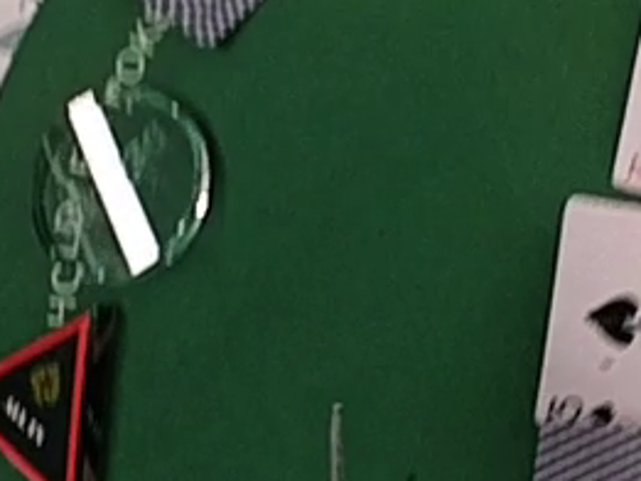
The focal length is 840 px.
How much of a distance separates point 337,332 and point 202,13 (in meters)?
0.107

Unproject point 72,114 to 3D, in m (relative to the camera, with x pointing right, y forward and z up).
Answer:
(-0.080, 0.264, 0.042)

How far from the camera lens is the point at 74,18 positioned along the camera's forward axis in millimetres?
273

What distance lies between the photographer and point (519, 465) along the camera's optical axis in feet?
0.699

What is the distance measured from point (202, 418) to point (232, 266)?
0.045m

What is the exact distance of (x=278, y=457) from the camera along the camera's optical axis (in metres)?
0.231

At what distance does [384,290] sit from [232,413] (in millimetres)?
56

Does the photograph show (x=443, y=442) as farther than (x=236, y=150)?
No

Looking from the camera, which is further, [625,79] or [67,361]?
[67,361]

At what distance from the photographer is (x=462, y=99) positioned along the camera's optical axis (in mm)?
232

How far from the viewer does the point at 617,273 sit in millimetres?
210

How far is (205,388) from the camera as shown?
0.787 ft

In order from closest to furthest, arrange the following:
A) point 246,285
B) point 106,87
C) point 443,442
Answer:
point 443,442 < point 246,285 < point 106,87

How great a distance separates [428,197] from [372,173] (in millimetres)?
18

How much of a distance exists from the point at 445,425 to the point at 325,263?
0.056 metres

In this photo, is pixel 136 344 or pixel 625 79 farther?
pixel 136 344

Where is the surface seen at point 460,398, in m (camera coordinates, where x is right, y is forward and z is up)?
(0.038, 0.220, -0.042)

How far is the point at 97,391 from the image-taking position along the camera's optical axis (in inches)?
9.67

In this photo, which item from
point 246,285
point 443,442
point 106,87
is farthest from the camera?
point 106,87

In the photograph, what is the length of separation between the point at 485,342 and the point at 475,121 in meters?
0.061

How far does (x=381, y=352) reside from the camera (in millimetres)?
228

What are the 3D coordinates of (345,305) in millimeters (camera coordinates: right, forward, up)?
(7, 233, -18)

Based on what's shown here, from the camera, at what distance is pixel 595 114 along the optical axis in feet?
0.728
